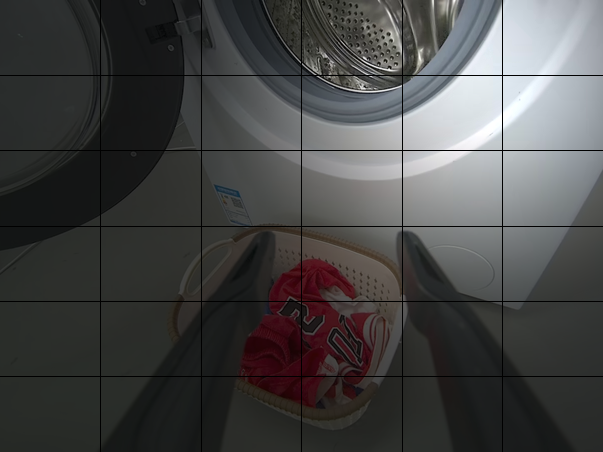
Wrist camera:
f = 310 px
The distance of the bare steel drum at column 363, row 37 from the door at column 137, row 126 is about 20 in.
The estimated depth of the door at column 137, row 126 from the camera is 17 in.
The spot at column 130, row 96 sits 16 in from the camera.
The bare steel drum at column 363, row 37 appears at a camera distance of 27 in.
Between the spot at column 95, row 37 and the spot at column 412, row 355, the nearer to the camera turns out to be the spot at column 95, row 37.
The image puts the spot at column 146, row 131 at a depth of 18 in.
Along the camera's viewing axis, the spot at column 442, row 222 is 17 in out.
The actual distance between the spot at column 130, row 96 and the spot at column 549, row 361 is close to 28 in.
